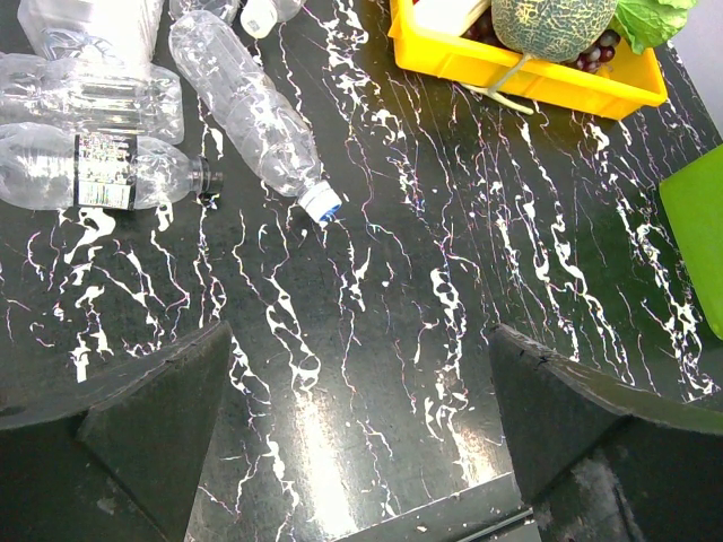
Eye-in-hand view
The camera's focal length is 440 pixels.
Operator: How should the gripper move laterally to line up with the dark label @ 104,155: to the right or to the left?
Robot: left
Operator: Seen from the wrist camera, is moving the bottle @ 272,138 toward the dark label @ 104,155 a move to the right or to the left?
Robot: left
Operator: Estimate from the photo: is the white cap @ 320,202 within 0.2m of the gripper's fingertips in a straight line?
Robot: no
